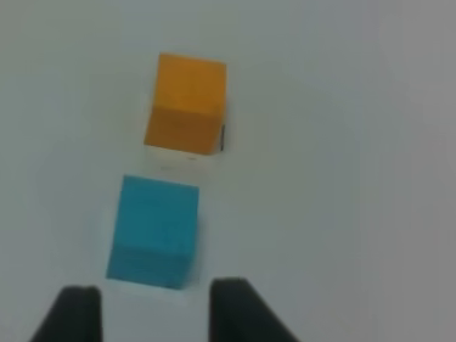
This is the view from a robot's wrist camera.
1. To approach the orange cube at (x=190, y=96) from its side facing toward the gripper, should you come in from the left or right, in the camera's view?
left
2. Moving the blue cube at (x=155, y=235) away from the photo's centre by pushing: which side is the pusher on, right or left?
right
